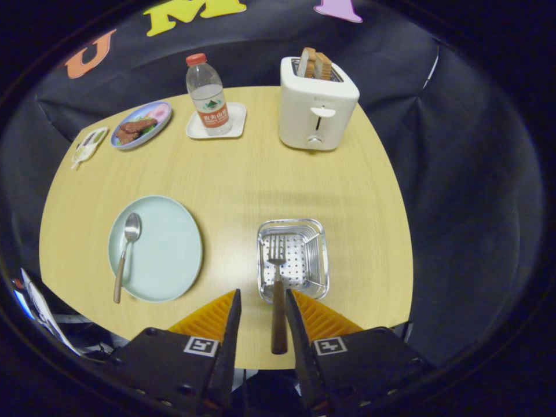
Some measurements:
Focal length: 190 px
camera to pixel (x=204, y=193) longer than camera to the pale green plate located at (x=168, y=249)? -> Yes.
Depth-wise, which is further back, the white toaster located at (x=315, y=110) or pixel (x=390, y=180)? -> Pixel (x=390, y=180).
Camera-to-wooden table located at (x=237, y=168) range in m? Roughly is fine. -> Around 0.34 meters.
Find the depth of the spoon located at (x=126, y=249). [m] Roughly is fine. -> Around 0.26 meters.
